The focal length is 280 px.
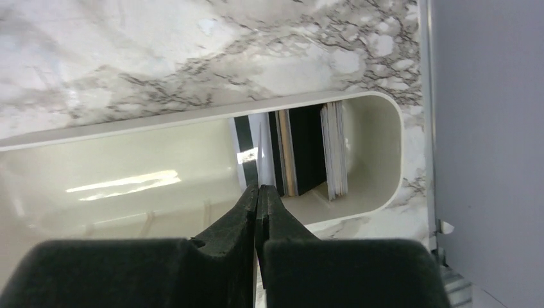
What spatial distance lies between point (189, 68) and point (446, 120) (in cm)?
31.4

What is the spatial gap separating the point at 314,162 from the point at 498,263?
279mm

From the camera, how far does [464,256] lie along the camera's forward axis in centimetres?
39.2

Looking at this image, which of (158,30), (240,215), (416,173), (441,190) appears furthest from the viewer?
(441,190)

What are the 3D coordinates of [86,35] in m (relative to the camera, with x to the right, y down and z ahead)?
(-0.153, -0.098, 0.224)

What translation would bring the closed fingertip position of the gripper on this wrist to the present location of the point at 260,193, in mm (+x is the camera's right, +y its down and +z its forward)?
(0, -1, -21)

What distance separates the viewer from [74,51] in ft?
0.739

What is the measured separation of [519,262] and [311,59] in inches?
12.89

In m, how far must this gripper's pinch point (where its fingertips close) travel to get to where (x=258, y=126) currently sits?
0.125

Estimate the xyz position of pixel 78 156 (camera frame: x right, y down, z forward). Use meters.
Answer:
(-0.174, 0.001, 0.245)

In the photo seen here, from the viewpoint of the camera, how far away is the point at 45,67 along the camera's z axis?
22.4 centimetres

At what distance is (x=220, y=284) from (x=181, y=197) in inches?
9.45

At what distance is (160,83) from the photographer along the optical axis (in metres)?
0.246

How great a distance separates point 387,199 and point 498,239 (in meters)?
0.207

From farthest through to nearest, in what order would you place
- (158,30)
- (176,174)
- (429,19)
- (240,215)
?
(429,19), (176,174), (158,30), (240,215)

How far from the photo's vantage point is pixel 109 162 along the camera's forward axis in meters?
0.253

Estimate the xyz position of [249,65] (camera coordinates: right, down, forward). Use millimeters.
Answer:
(-23, -84, 259)

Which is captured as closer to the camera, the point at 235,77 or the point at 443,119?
the point at 235,77

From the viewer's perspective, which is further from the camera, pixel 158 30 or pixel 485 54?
pixel 485 54

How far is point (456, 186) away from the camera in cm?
36.9

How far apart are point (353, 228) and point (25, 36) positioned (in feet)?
1.188

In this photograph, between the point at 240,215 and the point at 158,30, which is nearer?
the point at 240,215

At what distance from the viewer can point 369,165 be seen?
10.69 inches

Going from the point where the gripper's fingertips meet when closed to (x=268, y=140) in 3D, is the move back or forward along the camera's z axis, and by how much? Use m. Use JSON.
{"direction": "forward", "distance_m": 0.119}

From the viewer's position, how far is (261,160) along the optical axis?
275 mm

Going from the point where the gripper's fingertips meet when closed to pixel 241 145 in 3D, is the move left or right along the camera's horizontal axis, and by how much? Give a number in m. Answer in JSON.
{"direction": "left", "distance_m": 0.025}

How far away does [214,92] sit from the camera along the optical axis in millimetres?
258
